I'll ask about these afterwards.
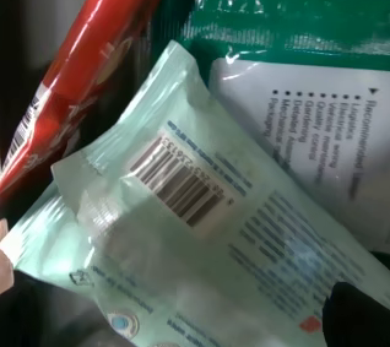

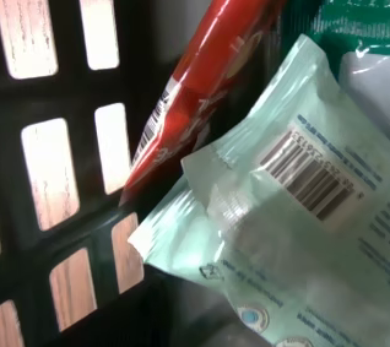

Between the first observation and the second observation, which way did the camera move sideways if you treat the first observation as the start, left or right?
left
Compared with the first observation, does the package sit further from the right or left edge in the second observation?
left
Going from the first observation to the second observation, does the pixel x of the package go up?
yes
